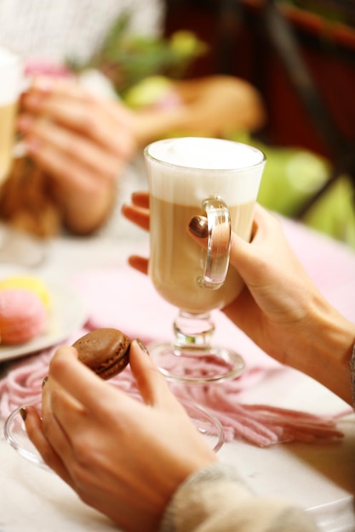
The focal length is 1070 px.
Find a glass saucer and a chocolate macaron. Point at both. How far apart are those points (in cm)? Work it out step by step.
Glass saucer: pixel (34, 457), depth ≈ 63.1 cm
Chocolate macaron: pixel (104, 351), depth ≈ 62.8 cm
Difference across the image ≈ 7.5 cm
Depth difference = 63.1 − 62.8 = 0.3 cm
Distance = √(difference across the image² + depth difference²) = √(7.5² + 0.3²) = 7.5 cm
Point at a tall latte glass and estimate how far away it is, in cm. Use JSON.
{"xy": [184, 259], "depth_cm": 71.4}
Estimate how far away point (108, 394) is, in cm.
57.6
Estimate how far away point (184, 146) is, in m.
0.706
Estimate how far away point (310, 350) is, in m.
0.699
